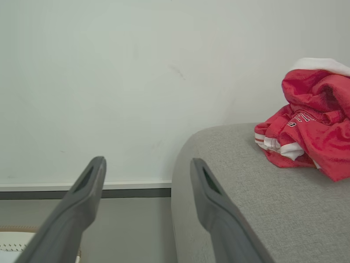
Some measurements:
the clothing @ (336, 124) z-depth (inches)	11.8
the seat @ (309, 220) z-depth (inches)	9.8
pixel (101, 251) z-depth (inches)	21.9
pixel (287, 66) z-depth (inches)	23.9
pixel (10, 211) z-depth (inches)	25.4
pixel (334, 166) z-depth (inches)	10.9
